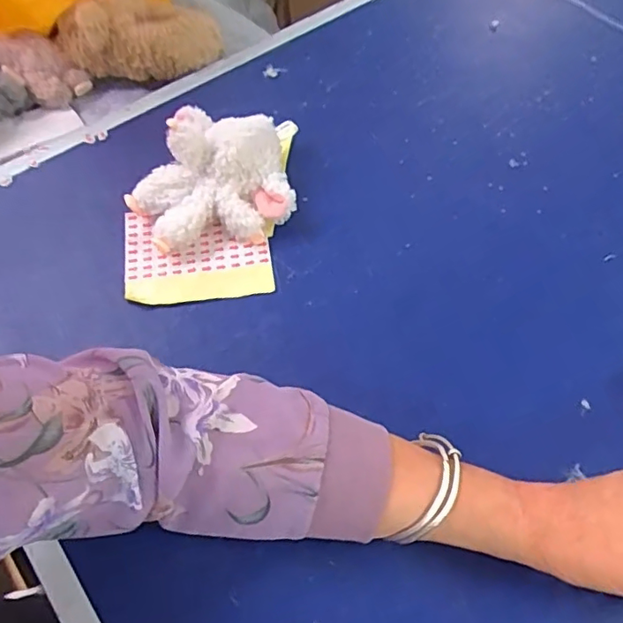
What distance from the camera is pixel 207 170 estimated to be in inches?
18.34

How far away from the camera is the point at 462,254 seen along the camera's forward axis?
479mm

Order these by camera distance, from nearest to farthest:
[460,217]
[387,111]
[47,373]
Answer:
[47,373], [460,217], [387,111]

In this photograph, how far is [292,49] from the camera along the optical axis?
600 millimetres

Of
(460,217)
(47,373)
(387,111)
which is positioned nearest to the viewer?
(47,373)

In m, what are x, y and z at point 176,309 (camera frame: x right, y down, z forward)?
(-0.107, -0.002, 0.441)

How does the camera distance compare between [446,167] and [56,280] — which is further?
[446,167]

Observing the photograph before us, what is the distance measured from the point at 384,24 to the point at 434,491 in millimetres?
519

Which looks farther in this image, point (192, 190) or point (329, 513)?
point (192, 190)

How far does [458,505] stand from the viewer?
32.0cm

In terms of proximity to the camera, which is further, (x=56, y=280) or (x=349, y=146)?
(x=349, y=146)

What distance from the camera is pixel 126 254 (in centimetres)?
46.6

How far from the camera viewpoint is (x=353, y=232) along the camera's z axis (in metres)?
0.485

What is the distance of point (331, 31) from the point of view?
622mm

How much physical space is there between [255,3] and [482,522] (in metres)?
1.228

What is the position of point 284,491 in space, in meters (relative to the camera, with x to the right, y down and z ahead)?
(-0.015, 0.101, 0.313)

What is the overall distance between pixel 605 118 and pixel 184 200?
1.383 feet

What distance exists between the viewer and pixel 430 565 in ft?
1.107

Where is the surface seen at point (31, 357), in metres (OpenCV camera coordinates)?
(-0.153, 0.025, 0.304)

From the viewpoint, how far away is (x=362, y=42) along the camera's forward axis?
0.611 metres

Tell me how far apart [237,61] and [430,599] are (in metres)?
0.535

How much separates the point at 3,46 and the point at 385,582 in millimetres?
601

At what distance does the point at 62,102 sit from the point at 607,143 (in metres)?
0.550
